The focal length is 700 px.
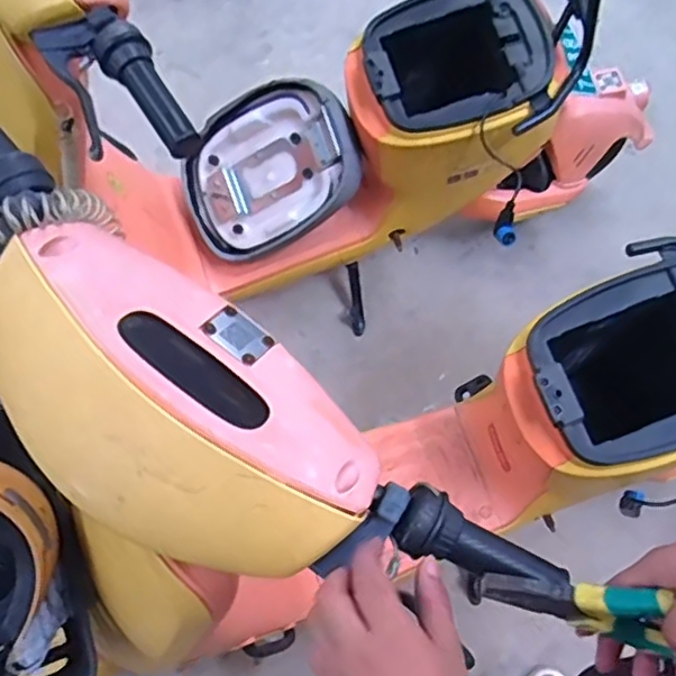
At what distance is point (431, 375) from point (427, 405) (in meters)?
0.075

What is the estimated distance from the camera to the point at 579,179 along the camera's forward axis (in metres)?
1.508

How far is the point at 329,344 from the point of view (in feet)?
5.411

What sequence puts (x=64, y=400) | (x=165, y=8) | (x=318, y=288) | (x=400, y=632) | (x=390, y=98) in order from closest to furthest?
(x=400, y=632)
(x=64, y=400)
(x=390, y=98)
(x=318, y=288)
(x=165, y=8)

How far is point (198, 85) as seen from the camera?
2.036 metres

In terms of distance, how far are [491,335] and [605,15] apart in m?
0.895

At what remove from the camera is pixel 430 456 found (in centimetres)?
123.4

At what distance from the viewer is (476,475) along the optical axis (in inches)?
47.78

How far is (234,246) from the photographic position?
143.0 centimetres

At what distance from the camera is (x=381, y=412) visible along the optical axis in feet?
5.266

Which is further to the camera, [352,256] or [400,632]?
[352,256]

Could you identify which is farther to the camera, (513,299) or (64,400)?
(513,299)

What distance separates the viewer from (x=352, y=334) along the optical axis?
166.3 centimetres

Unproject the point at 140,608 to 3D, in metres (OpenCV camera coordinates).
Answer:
(-0.183, 0.254, 0.657)

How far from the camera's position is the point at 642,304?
3.189ft

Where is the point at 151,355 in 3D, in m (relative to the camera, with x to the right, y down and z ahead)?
(-0.124, 0.014, 0.493)

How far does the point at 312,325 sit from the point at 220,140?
1.455 feet

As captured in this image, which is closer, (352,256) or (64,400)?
(64,400)

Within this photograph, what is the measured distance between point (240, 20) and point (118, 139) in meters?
0.714

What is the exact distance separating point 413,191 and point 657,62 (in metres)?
0.840

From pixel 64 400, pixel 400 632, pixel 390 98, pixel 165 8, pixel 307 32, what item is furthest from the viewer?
pixel 165 8

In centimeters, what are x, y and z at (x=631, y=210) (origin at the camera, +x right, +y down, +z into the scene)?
(72.9, -31.2, 171.0)

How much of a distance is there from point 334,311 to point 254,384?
116.4 cm
